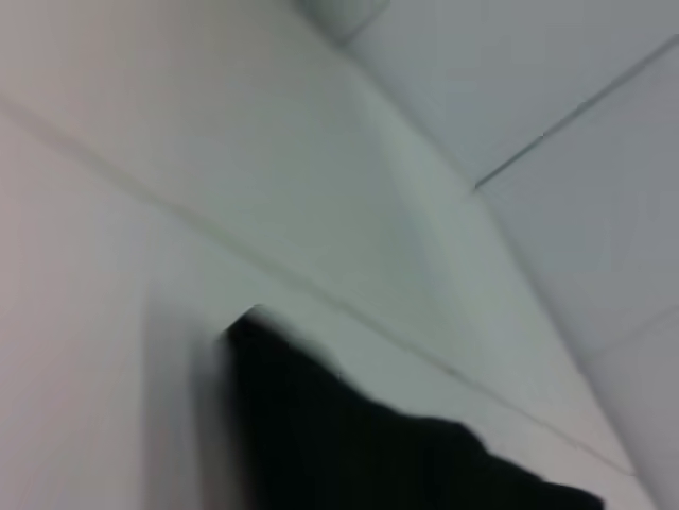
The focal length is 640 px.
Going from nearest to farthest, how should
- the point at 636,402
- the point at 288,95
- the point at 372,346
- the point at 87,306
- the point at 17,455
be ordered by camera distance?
the point at 17,455 < the point at 87,306 < the point at 372,346 < the point at 288,95 < the point at 636,402

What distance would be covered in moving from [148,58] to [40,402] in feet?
0.83

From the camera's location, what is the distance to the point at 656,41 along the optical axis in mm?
998

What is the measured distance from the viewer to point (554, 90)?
101.5cm

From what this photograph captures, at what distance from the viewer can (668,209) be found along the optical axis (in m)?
0.93

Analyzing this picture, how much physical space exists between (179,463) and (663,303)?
0.83 m

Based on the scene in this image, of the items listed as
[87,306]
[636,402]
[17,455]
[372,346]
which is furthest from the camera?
[636,402]

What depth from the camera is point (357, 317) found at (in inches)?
16.13

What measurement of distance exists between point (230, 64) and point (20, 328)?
330 millimetres

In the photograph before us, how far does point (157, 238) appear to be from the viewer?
0.29m

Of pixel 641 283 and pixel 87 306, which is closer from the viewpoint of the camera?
pixel 87 306

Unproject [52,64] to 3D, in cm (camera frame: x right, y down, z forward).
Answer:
(-13.1, -9.1, 30.7)

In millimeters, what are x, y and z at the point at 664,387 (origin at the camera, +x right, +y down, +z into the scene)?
(433, 167, 850)

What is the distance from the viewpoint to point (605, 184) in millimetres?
1007

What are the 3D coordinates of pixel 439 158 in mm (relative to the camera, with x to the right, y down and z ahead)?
(163, -151, 975)

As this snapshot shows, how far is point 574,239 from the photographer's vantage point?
1010 millimetres

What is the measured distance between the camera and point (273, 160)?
0.45m

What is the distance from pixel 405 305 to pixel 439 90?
553 millimetres

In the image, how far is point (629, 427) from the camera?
861 millimetres

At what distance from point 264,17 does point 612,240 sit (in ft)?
2.04

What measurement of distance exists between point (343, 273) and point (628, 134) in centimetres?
75.9

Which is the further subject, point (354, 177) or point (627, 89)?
point (627, 89)

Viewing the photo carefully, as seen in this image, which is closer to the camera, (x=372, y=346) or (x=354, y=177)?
(x=372, y=346)
